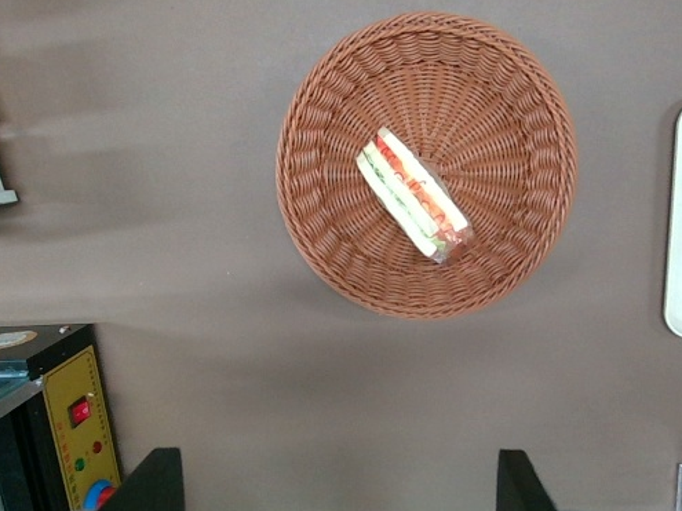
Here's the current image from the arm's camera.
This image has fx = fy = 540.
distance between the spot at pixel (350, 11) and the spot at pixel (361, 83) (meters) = 0.073
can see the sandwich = yes
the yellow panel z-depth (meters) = 0.591
